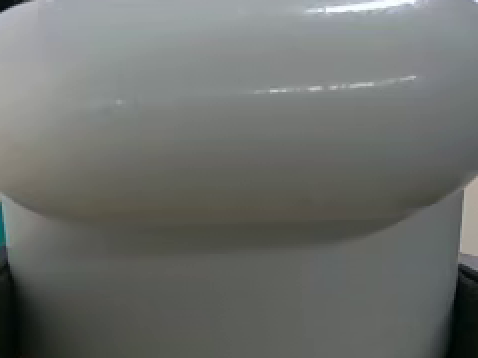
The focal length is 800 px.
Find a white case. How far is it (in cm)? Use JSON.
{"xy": [235, 213], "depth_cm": 7.5}
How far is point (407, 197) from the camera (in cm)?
7.4
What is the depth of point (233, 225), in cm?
8.0
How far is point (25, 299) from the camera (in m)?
0.09
